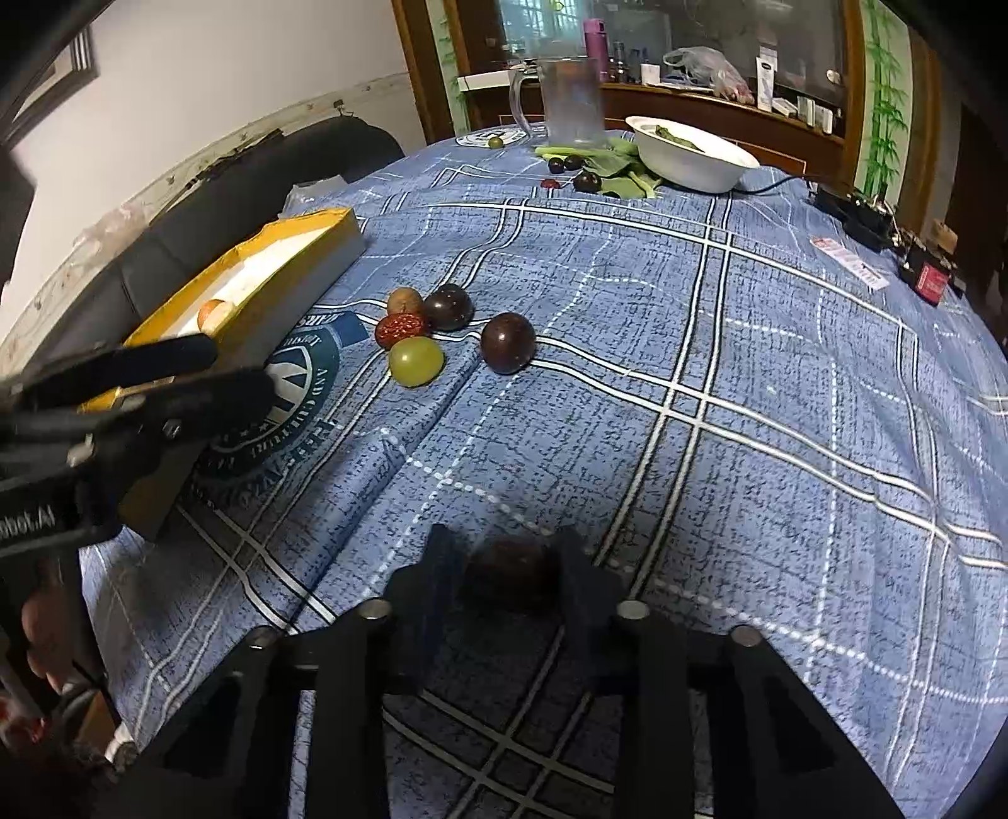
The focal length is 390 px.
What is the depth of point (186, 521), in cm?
15.5
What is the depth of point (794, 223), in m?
0.261
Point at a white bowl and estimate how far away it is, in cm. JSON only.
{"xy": [712, 169], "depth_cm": 26.5}
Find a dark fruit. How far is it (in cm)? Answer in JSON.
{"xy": [509, 336], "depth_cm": 16.9}
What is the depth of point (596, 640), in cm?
7.2
